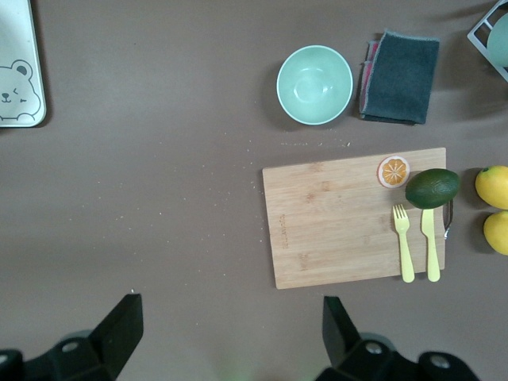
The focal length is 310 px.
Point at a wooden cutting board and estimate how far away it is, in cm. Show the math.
Location: (334, 236)
Endpoints: (353, 158), (367, 278)
Size in pixels = sqrt((367 - 353)^2 + (278 - 158)^2) = 121 px
Actual size ≈ 23.4 cm
Depth = focal length * actual size / size in pixels = 310 * 23.4 / 121 = 60.0 cm
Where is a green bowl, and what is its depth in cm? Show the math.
Location: (314, 79)
Endpoints: (315, 45), (315, 125)
Size in pixels = 125 - 45 = 80 px
Actual size ≈ 12.2 cm
Depth = focal length * actual size / size in pixels = 310 * 12.2 / 80 = 47.3 cm
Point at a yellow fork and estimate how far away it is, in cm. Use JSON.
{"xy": [401, 218], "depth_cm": 55.3}
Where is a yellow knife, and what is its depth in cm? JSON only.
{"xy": [427, 214], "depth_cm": 55.9}
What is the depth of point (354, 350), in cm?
10.5
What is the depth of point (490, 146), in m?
0.55
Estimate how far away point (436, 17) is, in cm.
50.9
